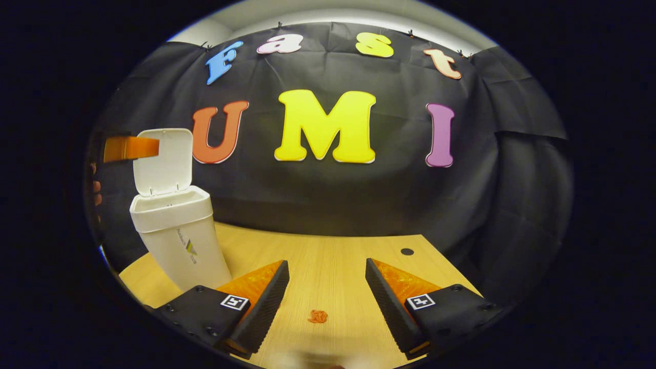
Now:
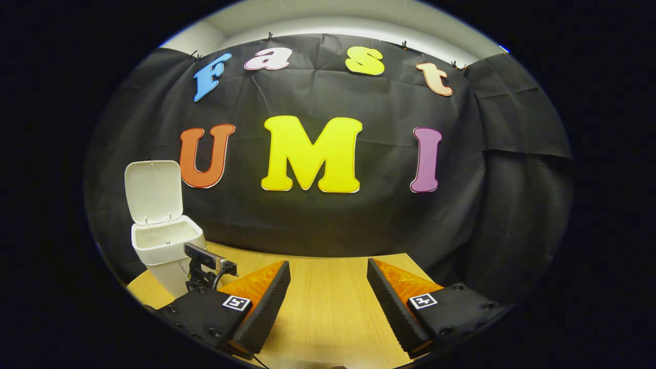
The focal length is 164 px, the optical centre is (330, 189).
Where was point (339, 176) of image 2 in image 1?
[354, 145]
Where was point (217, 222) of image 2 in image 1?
[226, 197]
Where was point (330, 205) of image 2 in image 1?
[344, 177]
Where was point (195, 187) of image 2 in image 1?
[205, 163]
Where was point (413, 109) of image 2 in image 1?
[424, 88]
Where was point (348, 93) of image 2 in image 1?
[360, 70]
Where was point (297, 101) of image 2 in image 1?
[310, 78]
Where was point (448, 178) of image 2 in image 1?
[462, 156]
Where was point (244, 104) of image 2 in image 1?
[258, 82]
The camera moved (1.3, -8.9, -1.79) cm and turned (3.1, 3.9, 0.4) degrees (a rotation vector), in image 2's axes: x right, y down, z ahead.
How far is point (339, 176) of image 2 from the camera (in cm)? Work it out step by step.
Same point in image 1: (354, 145)
Lens distortion: too large to triangulate
Depth ≈ 61.8 cm
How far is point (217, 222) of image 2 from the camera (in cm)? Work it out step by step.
Same point in image 1: (226, 197)
Lens distortion: too large to triangulate
Depth ≈ 59.8 cm
